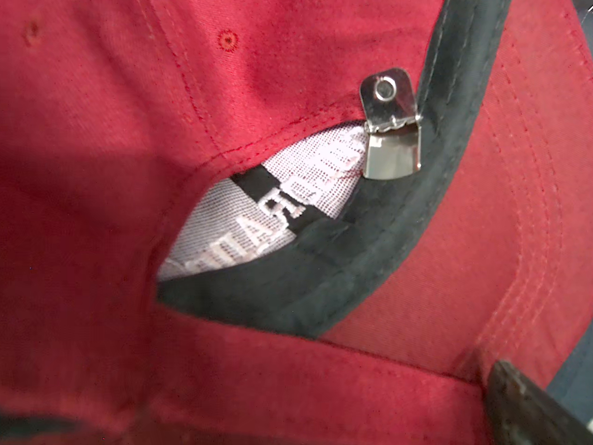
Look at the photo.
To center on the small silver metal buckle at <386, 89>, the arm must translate right.
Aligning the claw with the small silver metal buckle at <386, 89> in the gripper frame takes 0.6 in right and 2.9 in up.
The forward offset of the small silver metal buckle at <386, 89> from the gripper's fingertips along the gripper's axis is 1.6 in.
